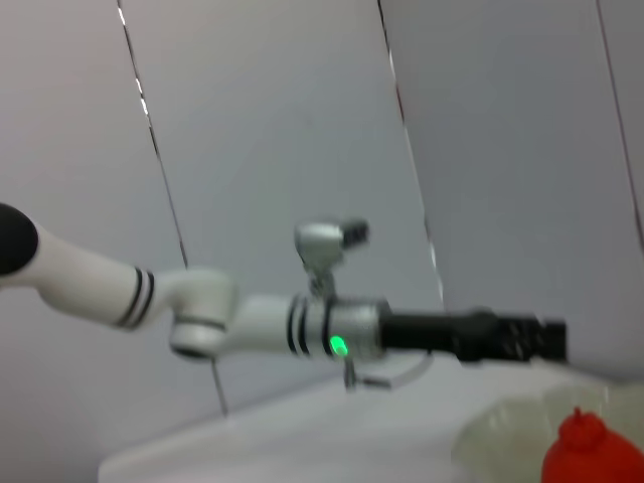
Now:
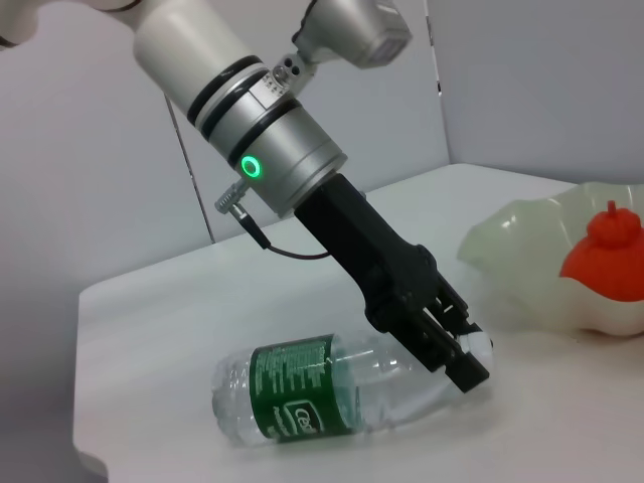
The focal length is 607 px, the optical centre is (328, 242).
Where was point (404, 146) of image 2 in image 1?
hidden
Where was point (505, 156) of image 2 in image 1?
hidden
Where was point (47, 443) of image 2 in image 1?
out of view
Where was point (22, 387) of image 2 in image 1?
out of view
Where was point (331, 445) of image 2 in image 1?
out of view
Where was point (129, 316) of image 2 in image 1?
out of view
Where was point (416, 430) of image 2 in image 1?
out of view
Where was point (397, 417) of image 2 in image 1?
out of view
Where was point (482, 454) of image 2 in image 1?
out of view
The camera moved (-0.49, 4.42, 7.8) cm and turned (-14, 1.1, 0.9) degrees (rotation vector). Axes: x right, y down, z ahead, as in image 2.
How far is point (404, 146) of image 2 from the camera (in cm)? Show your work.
Same point in image 1: hidden, so can't triangulate
Depth ≈ 93.7 cm
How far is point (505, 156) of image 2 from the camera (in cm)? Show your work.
Same point in image 1: hidden, so can't triangulate
Depth ≈ 85.7 cm
